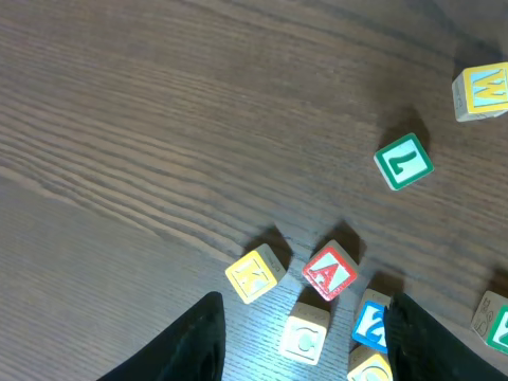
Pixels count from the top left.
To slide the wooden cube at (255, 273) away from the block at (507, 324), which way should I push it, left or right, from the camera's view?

left

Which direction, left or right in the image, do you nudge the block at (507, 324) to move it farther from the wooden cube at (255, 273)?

right

